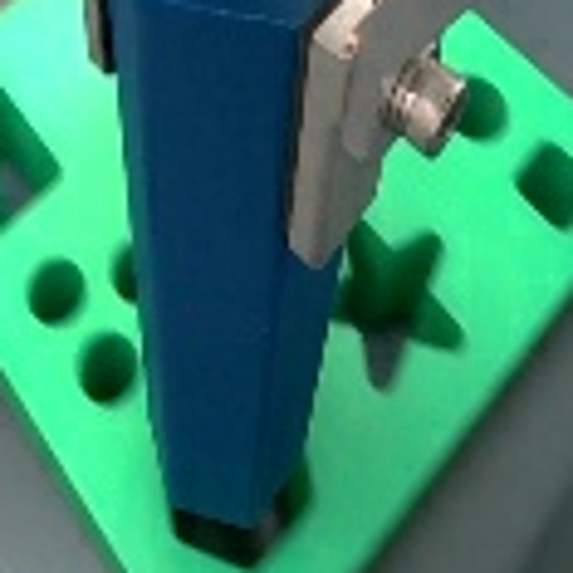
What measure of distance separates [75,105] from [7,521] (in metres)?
0.130

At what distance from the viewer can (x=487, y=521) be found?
12.28 inches

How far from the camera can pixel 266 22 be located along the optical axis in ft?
0.362

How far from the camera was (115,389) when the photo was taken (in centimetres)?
29.6

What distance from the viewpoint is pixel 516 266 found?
29.9cm

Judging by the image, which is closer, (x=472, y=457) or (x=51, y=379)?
(x=51, y=379)

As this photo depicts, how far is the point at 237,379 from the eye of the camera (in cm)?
16.7

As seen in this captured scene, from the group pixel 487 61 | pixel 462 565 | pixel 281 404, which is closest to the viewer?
pixel 281 404

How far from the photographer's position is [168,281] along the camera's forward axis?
15.1 cm

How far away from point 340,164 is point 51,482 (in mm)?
215

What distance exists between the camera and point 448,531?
0.309 m

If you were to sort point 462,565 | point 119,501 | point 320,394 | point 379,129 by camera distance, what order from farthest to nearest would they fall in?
1. point 462,565
2. point 320,394
3. point 119,501
4. point 379,129

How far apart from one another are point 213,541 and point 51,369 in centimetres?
7.3

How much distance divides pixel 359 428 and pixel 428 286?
0.052m

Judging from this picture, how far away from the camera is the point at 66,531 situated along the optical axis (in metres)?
0.291

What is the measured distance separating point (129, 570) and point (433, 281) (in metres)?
0.136

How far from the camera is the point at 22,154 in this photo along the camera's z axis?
0.332 m

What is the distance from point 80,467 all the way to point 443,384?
5.01 inches

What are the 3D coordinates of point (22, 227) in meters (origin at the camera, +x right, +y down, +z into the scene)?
(-0.102, -0.017, 0.284)

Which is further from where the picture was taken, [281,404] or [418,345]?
[418,345]

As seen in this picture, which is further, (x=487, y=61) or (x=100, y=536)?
(x=487, y=61)

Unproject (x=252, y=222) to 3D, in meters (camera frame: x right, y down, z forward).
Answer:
(-0.006, -0.008, 0.136)

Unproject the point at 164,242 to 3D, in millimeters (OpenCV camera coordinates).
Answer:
(-23, -6, 144)
